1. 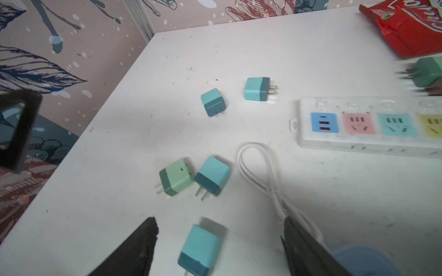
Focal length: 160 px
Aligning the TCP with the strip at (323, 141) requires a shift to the right.
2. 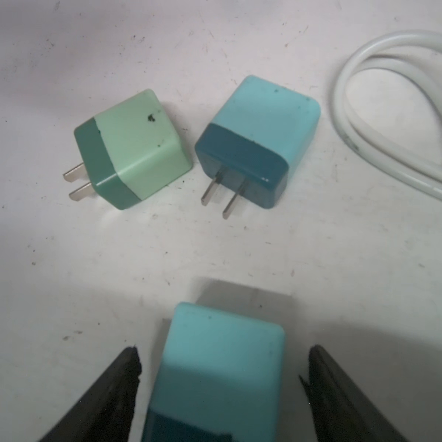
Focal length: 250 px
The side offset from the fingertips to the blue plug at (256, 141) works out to 1.5cm right.
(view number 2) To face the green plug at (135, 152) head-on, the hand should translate 3.8cm left and 6.1cm up.
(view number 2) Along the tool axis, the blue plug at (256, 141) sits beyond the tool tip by 4.4cm.
